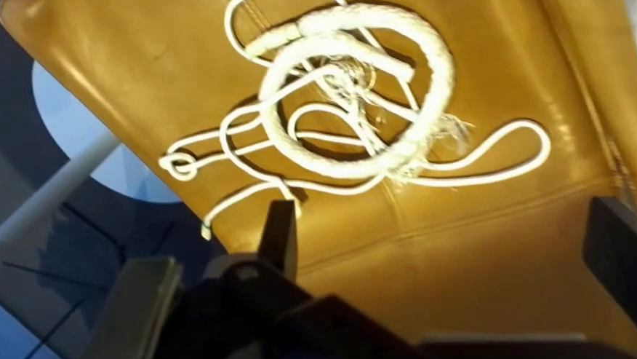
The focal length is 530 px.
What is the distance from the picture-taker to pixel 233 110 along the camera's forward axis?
1.747 ft

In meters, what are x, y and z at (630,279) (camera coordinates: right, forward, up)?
(0.080, 0.133, -0.026)

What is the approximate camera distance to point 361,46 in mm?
447

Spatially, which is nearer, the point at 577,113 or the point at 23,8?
the point at 577,113

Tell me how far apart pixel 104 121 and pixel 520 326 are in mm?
442

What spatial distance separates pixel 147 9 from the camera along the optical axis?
1.609 feet

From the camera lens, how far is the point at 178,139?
0.561m

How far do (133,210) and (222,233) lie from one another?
4.142 ft

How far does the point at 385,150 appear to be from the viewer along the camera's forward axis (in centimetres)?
50.9

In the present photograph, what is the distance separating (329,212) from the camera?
1.883 ft

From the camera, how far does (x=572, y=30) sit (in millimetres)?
393

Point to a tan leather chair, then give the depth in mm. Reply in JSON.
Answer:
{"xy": [501, 39], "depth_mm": 412}

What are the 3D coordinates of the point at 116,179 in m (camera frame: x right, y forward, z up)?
(-0.632, 1.714, 0.001)

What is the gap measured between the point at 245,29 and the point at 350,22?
0.103 metres

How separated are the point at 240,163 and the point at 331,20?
0.188 m

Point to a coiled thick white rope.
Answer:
(439,68)

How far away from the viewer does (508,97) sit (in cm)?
43.8

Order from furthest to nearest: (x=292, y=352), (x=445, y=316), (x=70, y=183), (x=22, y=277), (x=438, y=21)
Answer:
(x=22, y=277) > (x=70, y=183) > (x=445, y=316) > (x=438, y=21) > (x=292, y=352)

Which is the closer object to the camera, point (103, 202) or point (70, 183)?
point (70, 183)
